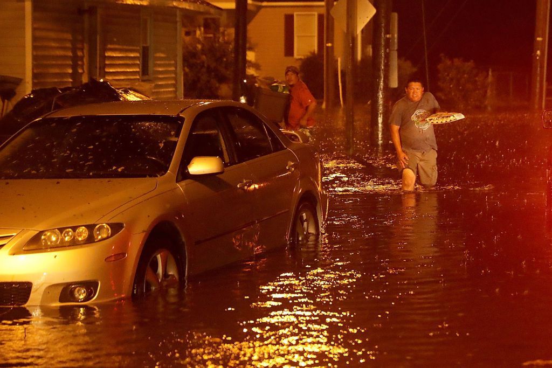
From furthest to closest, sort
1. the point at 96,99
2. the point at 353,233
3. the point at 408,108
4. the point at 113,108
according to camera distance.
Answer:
1. the point at 96,99
2. the point at 408,108
3. the point at 353,233
4. the point at 113,108

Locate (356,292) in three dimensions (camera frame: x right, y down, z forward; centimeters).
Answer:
(57, 77, 810)

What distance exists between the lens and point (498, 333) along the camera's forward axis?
6.82 m

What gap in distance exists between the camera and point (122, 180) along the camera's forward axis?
7691 millimetres

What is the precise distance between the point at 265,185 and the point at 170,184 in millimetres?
1359

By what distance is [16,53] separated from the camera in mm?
19406

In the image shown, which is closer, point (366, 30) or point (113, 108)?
point (113, 108)

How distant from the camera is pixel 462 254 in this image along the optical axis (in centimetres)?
973

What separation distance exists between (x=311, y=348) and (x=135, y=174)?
212 centimetres

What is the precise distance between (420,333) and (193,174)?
2.03 meters

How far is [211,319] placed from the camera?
7.21 m

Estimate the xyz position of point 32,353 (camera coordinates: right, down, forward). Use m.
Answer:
(-1.37, 0.95, 6.38)

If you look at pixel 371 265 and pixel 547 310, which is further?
pixel 371 265

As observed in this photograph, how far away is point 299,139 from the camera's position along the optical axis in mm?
10633

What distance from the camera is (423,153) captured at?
1416 centimetres

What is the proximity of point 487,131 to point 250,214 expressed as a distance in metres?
17.9

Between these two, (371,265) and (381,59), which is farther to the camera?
(381,59)

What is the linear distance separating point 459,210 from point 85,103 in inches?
243

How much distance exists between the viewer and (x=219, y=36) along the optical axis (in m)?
38.1

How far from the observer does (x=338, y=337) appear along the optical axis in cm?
673

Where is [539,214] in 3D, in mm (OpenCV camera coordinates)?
(2814, 328, 12141)

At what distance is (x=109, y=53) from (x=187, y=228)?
54.4ft

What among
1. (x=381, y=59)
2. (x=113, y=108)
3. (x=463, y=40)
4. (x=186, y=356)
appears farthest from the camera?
(x=463, y=40)
